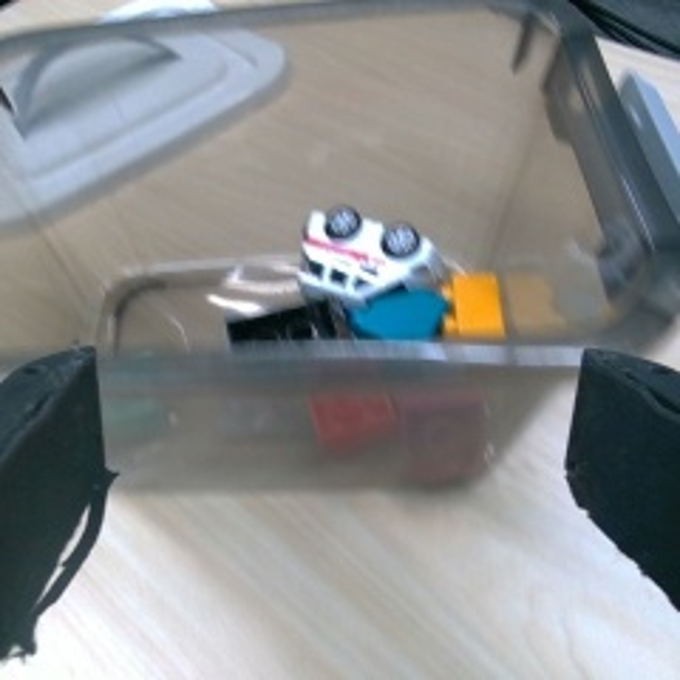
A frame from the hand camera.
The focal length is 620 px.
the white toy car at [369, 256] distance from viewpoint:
27.1 centimetres
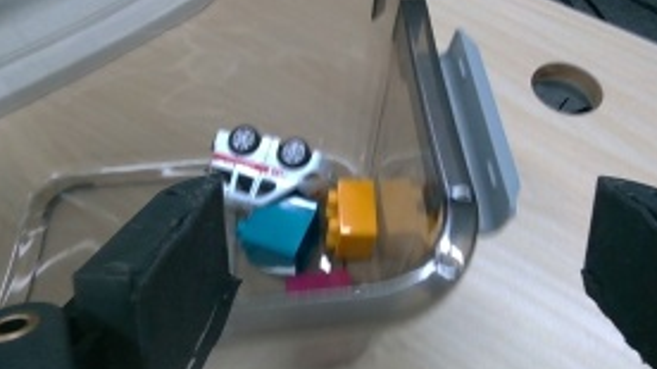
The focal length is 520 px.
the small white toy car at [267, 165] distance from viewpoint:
26.4 centimetres
